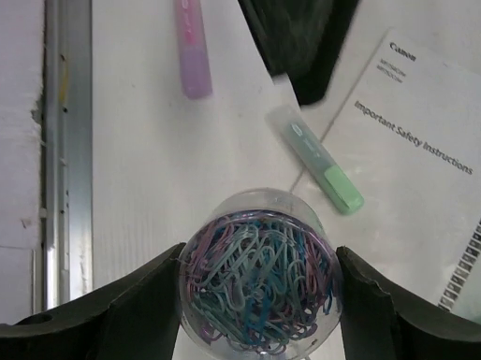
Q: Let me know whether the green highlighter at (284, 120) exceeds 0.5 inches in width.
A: Yes.
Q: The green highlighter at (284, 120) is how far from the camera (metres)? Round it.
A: 0.36 metres.
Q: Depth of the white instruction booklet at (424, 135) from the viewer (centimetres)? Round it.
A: 36 centimetres.
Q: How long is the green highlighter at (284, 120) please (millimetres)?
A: 125 millimetres.
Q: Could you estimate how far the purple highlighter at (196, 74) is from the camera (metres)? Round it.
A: 0.33 metres.
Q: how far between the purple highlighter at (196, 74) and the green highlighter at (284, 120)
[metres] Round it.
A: 0.09 metres.
